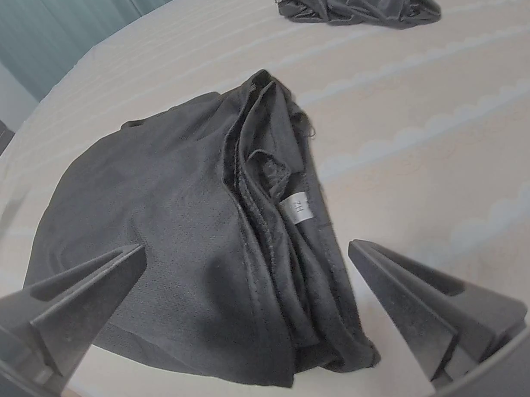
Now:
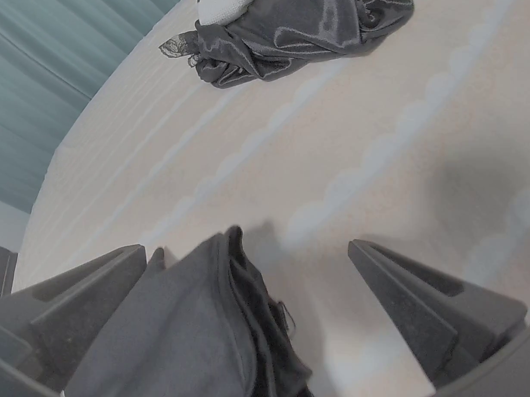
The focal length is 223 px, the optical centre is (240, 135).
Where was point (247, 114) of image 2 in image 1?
[311, 38]
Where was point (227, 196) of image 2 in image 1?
[285, 71]
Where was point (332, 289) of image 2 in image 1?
[345, 117]
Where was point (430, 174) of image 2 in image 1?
[414, 82]
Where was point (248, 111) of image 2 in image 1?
[312, 37]
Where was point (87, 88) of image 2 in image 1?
[142, 5]
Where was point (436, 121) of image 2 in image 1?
[426, 65]
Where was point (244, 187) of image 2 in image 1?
[299, 69]
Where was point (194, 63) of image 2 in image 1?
[278, 1]
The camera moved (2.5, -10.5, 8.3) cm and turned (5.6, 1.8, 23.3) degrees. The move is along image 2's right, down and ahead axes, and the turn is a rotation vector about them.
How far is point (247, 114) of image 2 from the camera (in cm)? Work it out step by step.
Match in image 1: (311, 38)
Lens distortion: too large to triangulate
Estimated depth: about 19.8 cm
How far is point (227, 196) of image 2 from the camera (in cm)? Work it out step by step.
Match in image 1: (285, 71)
Lens distortion: small
With the camera's turn undone = (285, 71) rotated by (-5.6, -1.8, -23.3) degrees = (253, 83)
Disparity in y = 83 - 196 = -113 px
Pixels from centre = 83 - 135 = -52 px
Depth = (focal length * move down - pixels from centre * move ahead) / disparity = (223 * (-10.5) - (-52) * 8.3) / (-113) = (-2341.5 - (-431.6)) / (-113) = -1909.9 / (-113) = 16.9 cm
